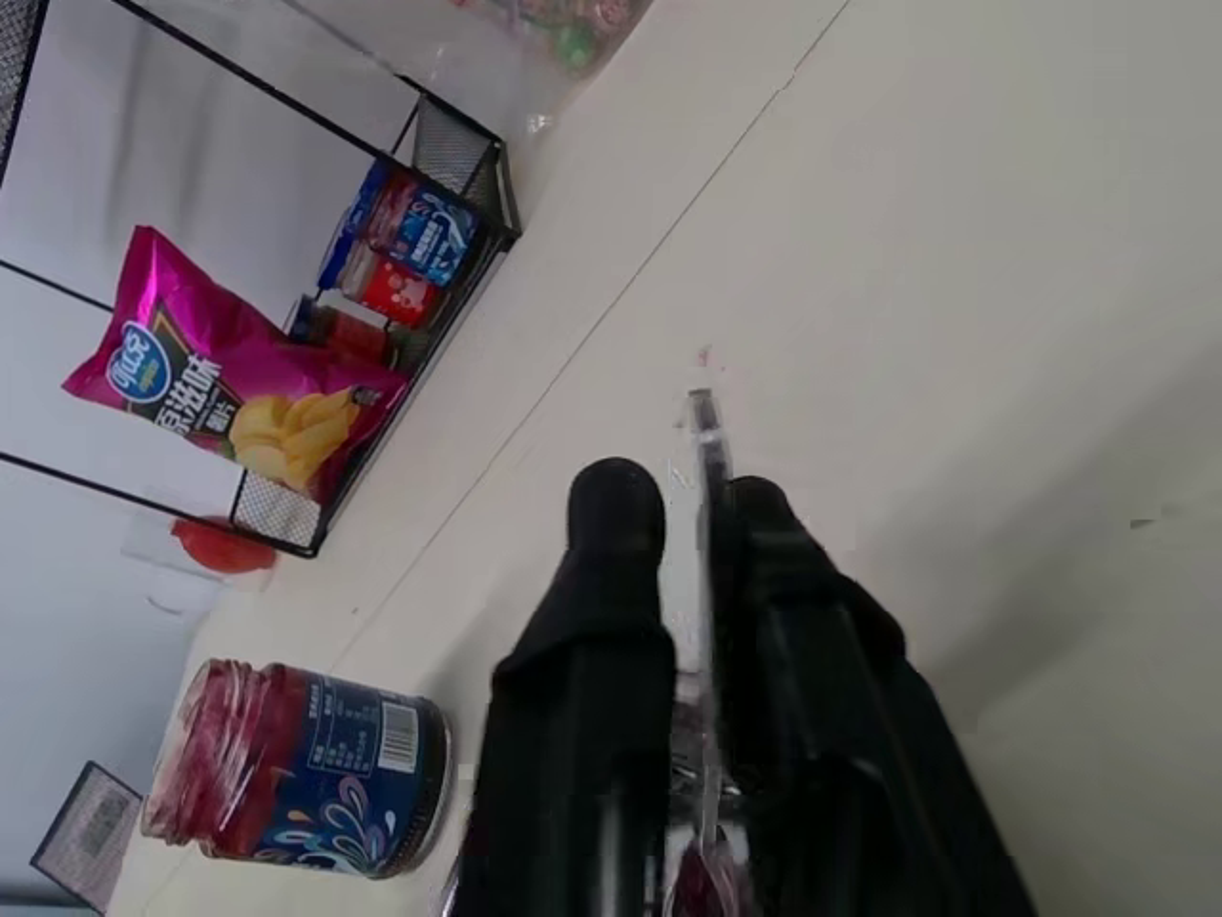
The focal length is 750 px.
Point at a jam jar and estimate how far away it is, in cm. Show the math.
Location: (291, 765)
Opposite edges: (167, 742), (442, 807)
Size in the image = √((442 - 167)² + (807 - 742)²) = 283 px
Actual size ≈ 9.6 cm
Depth = focal length · actual size / size in the image = 750 · 9.6 / 283 = 25.4 cm
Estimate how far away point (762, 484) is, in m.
0.095
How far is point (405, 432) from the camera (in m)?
0.518
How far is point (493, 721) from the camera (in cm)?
6.9
